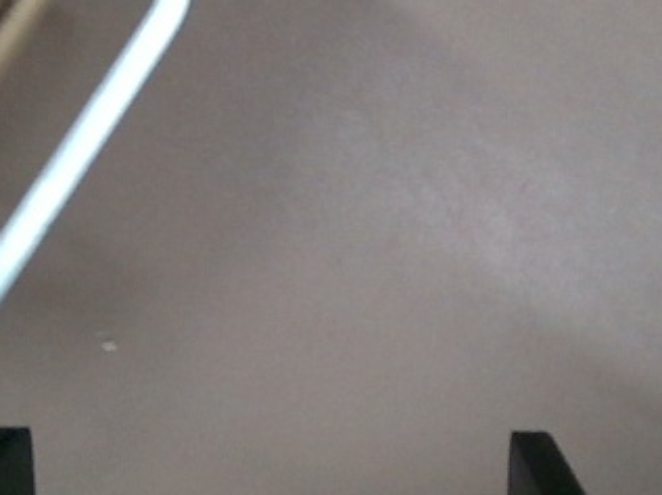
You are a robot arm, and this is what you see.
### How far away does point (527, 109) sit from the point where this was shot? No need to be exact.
It's 0.38 m away.

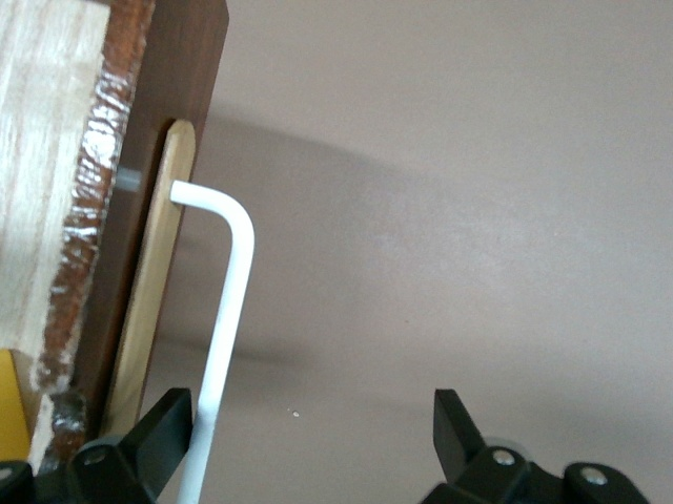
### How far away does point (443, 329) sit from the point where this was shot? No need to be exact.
It's 0.31 m away.

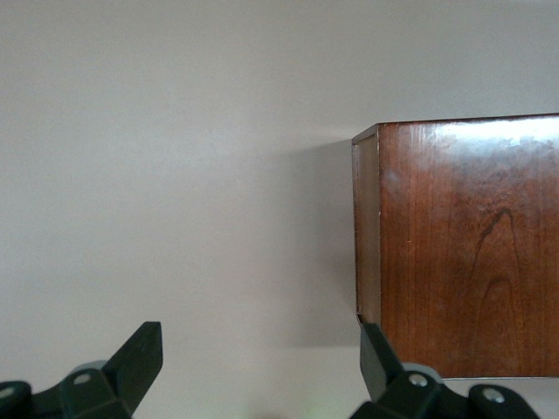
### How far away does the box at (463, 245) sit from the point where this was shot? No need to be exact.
It's 0.43 m away.

